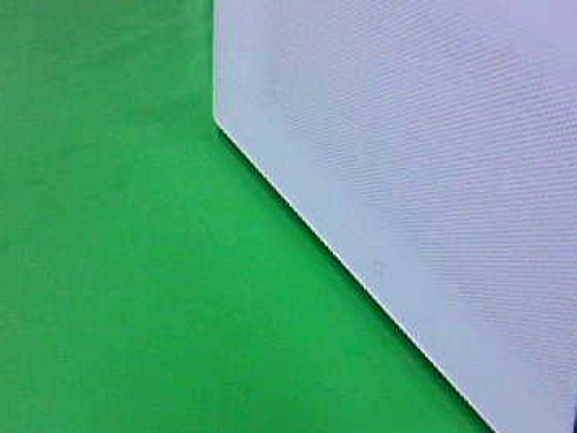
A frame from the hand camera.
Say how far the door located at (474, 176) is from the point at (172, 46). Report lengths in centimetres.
34.1cm or so.
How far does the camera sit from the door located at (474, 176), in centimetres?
The depth is 33.5cm.
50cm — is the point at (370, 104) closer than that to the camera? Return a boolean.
true
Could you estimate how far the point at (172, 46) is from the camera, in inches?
The camera is 24.0in from the point at (172, 46).
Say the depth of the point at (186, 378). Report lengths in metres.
Approximately 0.414m.
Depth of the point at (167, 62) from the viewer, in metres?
Looks like 0.596m.
